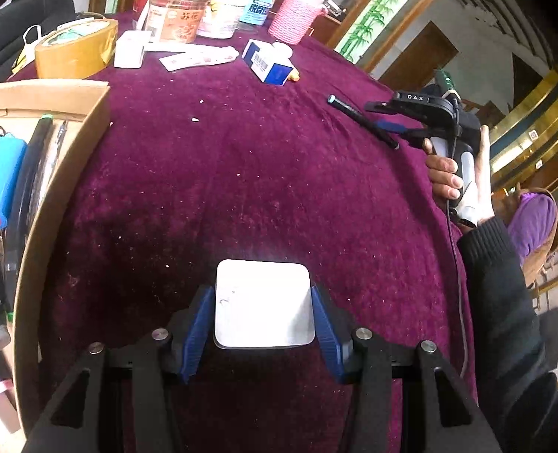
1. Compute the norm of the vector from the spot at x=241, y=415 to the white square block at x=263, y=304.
Straight line: 7.3 cm.
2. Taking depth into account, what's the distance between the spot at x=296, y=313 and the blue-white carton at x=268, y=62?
About 28.0 cm apart.
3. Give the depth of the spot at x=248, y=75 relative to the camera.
24.9 cm or so.
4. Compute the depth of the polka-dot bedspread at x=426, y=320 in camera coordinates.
I can't spot any polka-dot bedspread.
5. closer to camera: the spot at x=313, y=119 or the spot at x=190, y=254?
The spot at x=190, y=254, I think.
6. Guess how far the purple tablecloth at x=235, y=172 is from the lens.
Roughly 16.9 cm from the viewpoint.
